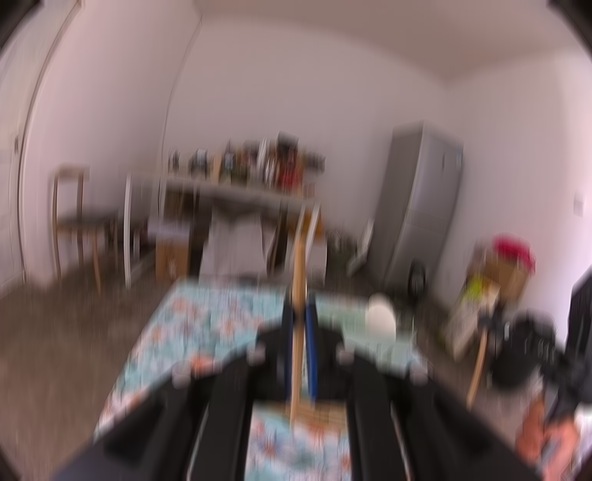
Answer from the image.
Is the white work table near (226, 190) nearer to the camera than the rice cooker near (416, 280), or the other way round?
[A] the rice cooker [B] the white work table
[B] the white work table
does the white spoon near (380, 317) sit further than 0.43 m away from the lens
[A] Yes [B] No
[B] No
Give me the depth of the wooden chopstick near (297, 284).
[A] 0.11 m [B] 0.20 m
[A] 0.11 m
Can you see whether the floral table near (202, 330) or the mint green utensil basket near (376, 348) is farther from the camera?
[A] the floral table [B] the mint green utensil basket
[A] the floral table
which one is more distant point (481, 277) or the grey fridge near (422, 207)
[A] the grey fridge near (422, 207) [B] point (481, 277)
[A] the grey fridge near (422, 207)
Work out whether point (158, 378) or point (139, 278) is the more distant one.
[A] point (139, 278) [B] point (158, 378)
[A] point (139, 278)
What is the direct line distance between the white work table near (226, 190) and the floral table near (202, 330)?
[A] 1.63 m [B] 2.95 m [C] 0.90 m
[C] 0.90 m
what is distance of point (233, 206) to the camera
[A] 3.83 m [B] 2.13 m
[B] 2.13 m
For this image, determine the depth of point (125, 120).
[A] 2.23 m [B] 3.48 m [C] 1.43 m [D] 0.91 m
[C] 1.43 m
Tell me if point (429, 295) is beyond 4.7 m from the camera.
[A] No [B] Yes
[A] No
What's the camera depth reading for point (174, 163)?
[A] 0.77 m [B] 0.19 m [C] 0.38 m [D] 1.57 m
[D] 1.57 m
